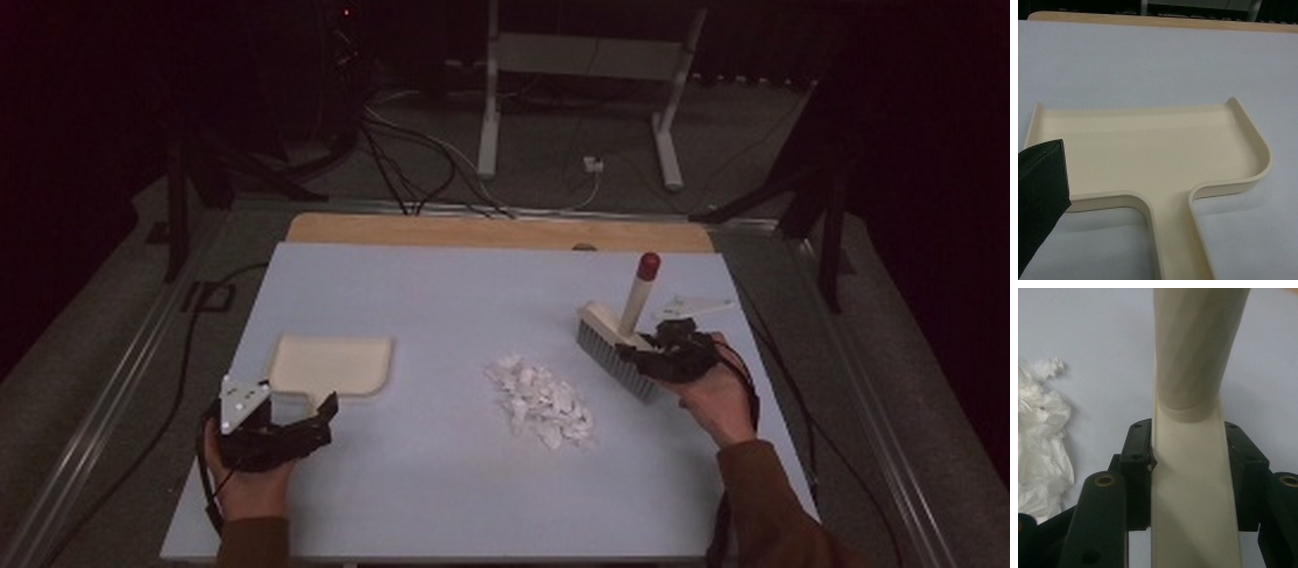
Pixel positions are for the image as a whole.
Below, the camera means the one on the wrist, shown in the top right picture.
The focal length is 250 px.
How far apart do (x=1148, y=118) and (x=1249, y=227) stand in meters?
0.122

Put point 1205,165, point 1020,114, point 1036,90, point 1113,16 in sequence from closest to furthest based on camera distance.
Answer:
1. point 1205,165
2. point 1020,114
3. point 1036,90
4. point 1113,16

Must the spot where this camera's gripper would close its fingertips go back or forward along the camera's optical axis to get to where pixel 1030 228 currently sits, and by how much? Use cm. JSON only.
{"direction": "back", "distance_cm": 4.3}

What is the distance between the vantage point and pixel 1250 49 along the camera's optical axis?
0.360 meters

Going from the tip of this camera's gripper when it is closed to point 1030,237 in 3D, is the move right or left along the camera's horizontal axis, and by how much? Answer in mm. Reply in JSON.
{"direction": "left", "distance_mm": 49}

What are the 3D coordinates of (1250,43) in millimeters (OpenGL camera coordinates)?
(140, 145, -376)

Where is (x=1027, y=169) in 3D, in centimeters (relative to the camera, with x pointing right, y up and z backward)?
(-3.5, -0.8, -6.9)

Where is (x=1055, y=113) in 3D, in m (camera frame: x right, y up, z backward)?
(-0.086, 0.022, -0.218)

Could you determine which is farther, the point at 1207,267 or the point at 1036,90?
the point at 1036,90

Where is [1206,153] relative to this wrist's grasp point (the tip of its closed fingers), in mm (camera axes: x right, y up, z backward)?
(26, -3, -92)

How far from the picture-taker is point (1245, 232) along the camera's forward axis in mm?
159

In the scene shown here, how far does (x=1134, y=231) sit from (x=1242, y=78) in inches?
8.82

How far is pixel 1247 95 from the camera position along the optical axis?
0.899 ft

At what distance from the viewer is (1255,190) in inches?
7.23

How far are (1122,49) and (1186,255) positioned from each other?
10.22 inches

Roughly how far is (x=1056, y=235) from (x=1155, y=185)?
6.8 cm

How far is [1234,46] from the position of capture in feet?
1.190

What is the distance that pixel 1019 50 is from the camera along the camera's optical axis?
0.297m

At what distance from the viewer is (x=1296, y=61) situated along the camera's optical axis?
1.141 feet

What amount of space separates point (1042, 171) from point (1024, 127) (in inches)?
6.17

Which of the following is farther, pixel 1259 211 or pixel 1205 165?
pixel 1205 165

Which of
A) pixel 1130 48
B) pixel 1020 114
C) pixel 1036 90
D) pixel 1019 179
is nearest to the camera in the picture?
pixel 1019 179

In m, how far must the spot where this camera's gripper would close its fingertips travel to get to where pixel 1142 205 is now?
0.062

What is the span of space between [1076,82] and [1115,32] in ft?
0.440

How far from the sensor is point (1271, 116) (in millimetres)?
250

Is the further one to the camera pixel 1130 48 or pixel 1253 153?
pixel 1130 48

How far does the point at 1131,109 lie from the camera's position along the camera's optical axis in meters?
0.234
